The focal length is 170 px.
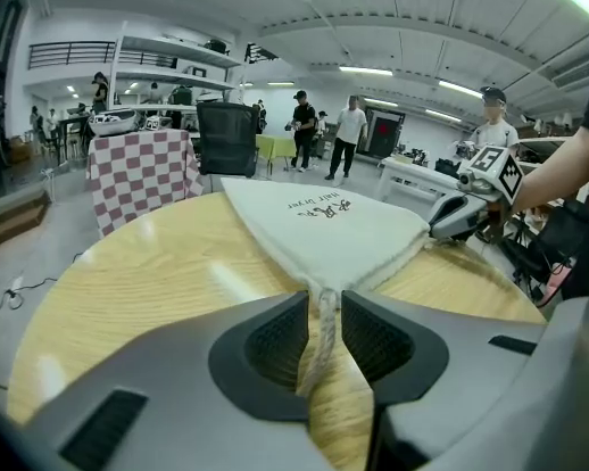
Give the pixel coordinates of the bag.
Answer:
[323,220]

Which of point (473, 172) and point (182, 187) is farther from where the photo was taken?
point (182, 187)

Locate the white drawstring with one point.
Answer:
(325, 330)

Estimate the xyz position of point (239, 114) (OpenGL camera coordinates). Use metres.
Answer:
(-0.458, 0.911, -1.124)

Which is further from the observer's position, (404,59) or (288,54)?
(288,54)

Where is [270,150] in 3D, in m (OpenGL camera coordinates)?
(-0.450, 1.426, -2.721)

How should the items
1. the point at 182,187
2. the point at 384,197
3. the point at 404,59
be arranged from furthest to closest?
1. the point at 404,59
2. the point at 182,187
3. the point at 384,197

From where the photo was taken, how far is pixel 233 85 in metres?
2.208

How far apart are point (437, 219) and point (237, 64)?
11.693ft

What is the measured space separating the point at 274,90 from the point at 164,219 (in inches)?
262.56

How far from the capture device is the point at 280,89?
15.126 ft

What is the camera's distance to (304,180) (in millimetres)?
3075

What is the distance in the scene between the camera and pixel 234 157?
1.367 m

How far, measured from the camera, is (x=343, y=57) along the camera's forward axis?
2.734 m

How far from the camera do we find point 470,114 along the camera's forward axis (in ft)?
9.332

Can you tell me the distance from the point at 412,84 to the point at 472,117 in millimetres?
2491

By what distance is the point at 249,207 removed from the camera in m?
0.229

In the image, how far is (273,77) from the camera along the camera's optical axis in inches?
175.57

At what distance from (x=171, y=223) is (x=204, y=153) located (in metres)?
1.431
